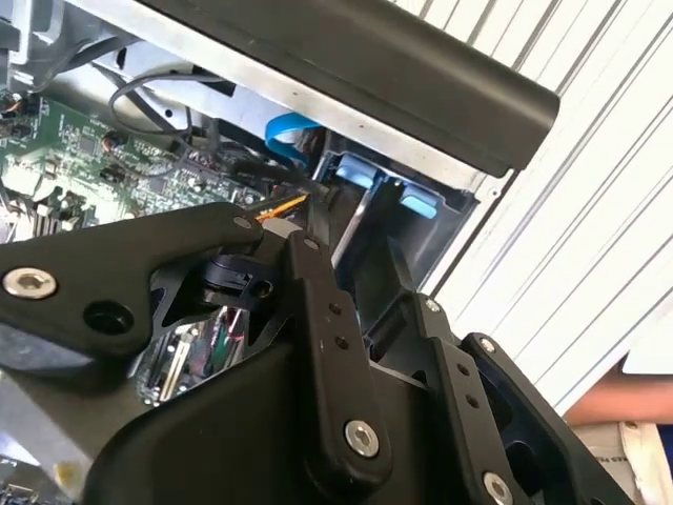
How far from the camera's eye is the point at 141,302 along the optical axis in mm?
71

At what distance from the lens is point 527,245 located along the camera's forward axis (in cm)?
36.7

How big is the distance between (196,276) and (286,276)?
22 millimetres

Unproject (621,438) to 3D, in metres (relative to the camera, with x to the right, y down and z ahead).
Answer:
(0.377, 0.245, 0.543)

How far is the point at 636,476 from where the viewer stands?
20.13 inches

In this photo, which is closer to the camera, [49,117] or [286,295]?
[286,295]

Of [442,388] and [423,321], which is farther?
[423,321]

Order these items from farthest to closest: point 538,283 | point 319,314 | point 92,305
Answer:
point 538,283 > point 319,314 > point 92,305

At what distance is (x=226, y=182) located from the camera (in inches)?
12.93

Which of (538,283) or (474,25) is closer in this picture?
(474,25)

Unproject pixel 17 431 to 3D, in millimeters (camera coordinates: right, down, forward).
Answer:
(-47, 27, 61)

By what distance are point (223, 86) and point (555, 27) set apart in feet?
0.786

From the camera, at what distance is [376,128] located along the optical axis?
162 mm

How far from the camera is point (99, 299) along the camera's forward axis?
68mm

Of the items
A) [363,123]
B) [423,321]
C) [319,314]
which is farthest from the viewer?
[363,123]

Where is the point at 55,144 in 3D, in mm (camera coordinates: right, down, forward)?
(-219, -84, 321)

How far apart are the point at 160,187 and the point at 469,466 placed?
32.2 centimetres

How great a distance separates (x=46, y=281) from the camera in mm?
66

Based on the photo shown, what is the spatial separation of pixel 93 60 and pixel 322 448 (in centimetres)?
22.3

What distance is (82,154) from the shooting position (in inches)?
12.72

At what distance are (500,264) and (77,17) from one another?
1.143ft

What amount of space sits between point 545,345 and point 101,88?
0.456m

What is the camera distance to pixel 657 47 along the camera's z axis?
29.5cm
